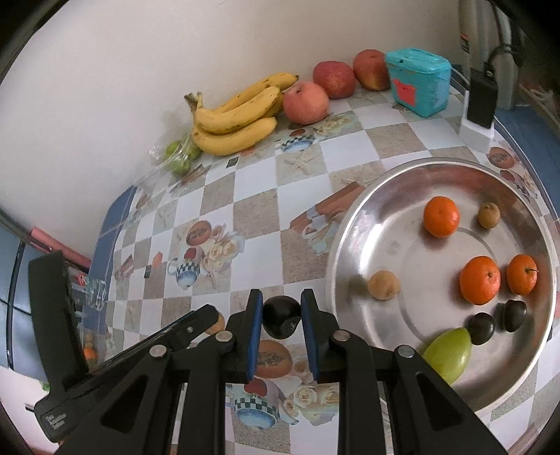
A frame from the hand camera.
Estimate the camera's range to point (x=206, y=67). [mm] No need to be exact. About 306 mm from the camera.
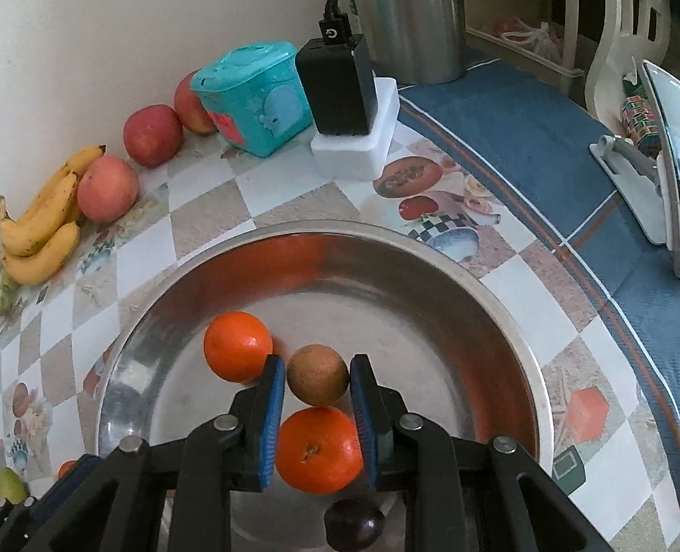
Estimate the camera's range to point (x=304, y=393). [mm] No need to be exact. About 117 mm from the camera.
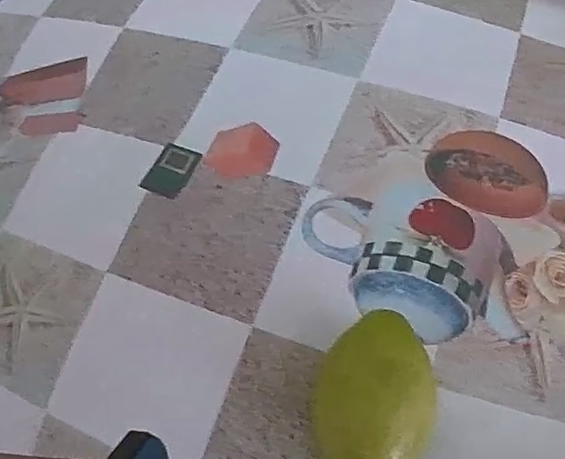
Estimate the camera's range to point (x=310, y=126). [mm] No need to be exact. About 233 mm from the camera.
